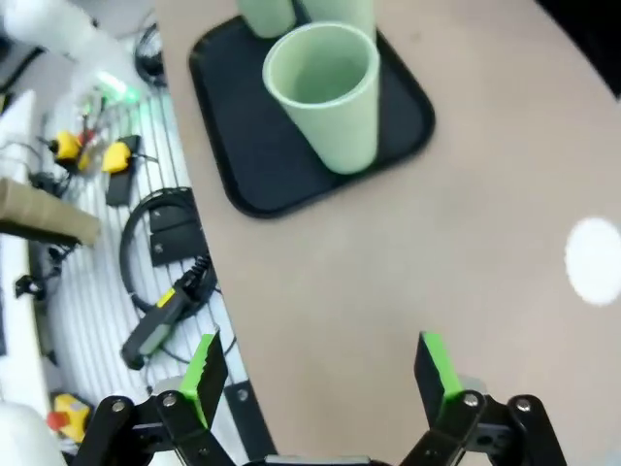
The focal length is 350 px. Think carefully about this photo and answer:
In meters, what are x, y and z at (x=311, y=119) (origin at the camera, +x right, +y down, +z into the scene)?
(-0.002, -0.093, 0.256)

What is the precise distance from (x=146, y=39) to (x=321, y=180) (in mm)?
648

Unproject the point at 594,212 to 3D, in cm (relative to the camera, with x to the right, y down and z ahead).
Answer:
(33.1, -3.6, 32.3)

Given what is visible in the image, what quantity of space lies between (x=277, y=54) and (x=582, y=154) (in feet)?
1.22

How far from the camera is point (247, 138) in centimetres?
42.7

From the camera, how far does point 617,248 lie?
0.31m

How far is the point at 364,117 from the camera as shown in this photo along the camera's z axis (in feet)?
0.90

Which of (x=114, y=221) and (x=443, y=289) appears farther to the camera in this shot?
(x=114, y=221)

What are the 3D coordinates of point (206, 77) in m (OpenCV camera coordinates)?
(-0.160, -0.244, 0.465)

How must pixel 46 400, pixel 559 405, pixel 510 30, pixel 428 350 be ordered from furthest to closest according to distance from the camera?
1. pixel 46 400
2. pixel 510 30
3. pixel 559 405
4. pixel 428 350

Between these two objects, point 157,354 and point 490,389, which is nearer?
point 490,389

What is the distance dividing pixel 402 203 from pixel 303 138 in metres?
0.14

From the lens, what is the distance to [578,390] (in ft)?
0.96

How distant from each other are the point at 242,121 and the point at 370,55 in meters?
0.24

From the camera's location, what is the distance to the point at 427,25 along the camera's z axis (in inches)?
16.05

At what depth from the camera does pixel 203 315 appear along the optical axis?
0.56 metres

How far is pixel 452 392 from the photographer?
3.59 inches

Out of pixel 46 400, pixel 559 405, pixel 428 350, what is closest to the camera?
pixel 428 350

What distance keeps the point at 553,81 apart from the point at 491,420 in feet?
1.53

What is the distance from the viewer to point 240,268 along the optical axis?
1.314 feet

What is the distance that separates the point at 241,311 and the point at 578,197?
420 millimetres

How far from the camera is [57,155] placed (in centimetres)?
61.3

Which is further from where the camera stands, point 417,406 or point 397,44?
point 397,44
